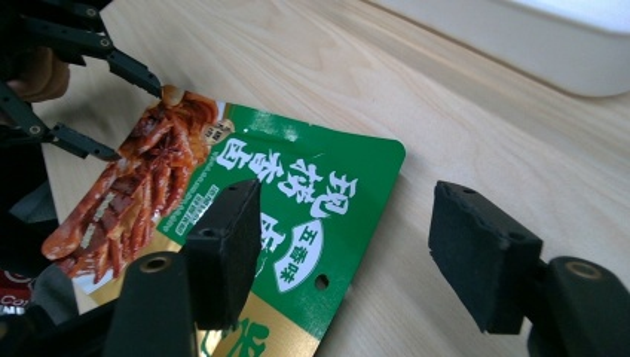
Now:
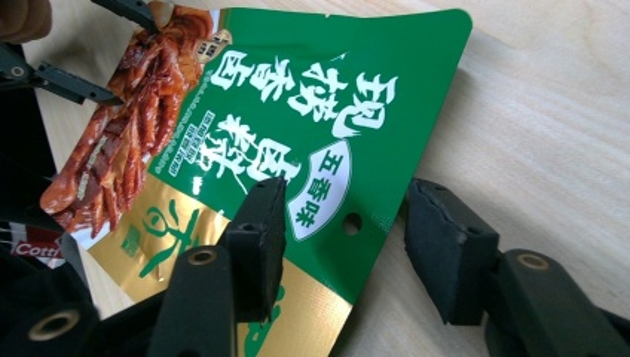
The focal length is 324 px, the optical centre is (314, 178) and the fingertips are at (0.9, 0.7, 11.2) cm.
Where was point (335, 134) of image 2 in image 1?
[312, 214]
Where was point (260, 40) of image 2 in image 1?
[257, 134]
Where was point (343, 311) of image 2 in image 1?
[313, 345]
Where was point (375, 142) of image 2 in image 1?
[340, 224]
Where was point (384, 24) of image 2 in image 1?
[350, 139]
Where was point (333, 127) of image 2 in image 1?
[311, 209]
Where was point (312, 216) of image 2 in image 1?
[293, 274]
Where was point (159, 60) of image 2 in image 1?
[171, 135]
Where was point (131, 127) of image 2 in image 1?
[144, 190]
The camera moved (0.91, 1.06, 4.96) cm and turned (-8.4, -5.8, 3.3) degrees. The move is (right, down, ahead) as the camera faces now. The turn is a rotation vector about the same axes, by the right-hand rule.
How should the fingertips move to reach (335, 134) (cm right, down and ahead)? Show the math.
Same point in image 1: (312, 214)
Lens distortion: small
With the camera's turn undone = (312, 214) rotated by (8.4, 5.8, -3.3) degrees = (346, 165)
Shift in y = 165 - 134 = 31 px
Pixels from centre = 165 - 178 = -13 px
Depth = (focal length * move down - pixels from centre * move ahead) / shift = (324 * 1.06 - (-13) * 4.96) / 31 = (343.44 - (-64.48)) / 31 = 407.92 / 31 = 13.2 cm
Right of the camera = (x - centre x) * depth / focal length = (335 - 314) * 13.2 / 324 = 0.9 cm
Down from the camera = (y - centre y) * depth / focal length = (134 - 178) * 13.2 / 324 = -1.8 cm
Offset = (right, down, depth) - fingertips = (0.9, -1.8, 13.2) - (0.9, 0.7, 11.2) = (0.0, -2.5, 2.0) cm
If I closed now, would that point be between the fingertips? no
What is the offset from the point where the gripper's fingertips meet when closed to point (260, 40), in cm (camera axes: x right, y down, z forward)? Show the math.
Same point in image 1: (257, 134)
Lens distortion: small
With the camera's turn undone = (257, 134) rotated by (8.4, 5.8, -3.3) degrees = (285, 88)
Shift in y = 88 - 40 = 48 px
Pixels from centre = 88 - 178 = -90 px
Depth = (focal length * move down - pixels from centre * move ahead) / shift = (324 * 1.06 - (-90) * 4.96) / 48 = (343.44 - (-446.4)) / 48 = 789.84 / 48 = 16.5 cm
Right of the camera = (x - centre x) * depth / focal length = (260 - 314) * 16.5 / 324 = -2.8 cm
Down from the camera = (y - centre y) * depth / focal length = (40 - 178) * 16.5 / 324 = -7.0 cm
Offset = (right, down, depth) - fingertips = (-2.8, -7.0, 16.5) - (0.9, 0.7, 11.2) = (-3.7, -7.7, 5.3) cm
If I closed now, would that point be between the fingertips? no
